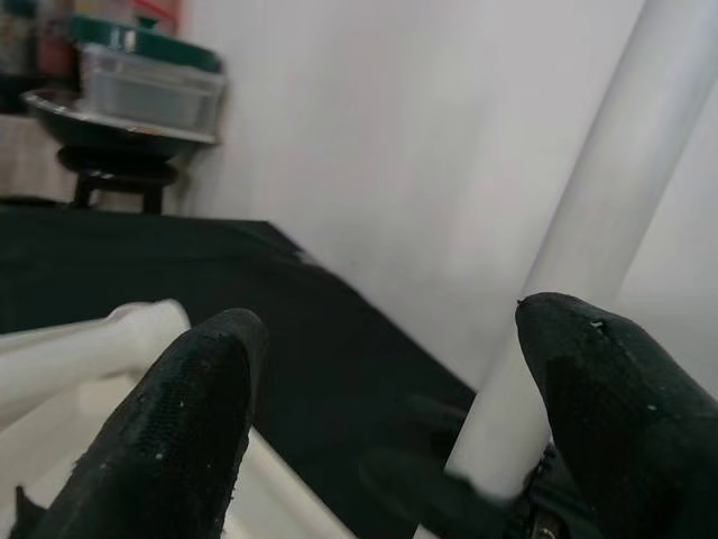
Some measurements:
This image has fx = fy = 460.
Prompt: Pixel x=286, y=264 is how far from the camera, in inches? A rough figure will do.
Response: Approximately 31 inches.

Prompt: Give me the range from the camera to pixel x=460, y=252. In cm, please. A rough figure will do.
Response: Approximately 56 centimeters.

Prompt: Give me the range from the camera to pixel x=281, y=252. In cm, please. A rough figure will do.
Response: Approximately 81 centimeters.

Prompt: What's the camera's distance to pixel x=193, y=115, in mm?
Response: Approximately 940 millimeters.

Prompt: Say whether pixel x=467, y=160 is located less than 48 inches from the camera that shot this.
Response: Yes.

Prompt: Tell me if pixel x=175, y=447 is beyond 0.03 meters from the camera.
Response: Yes.

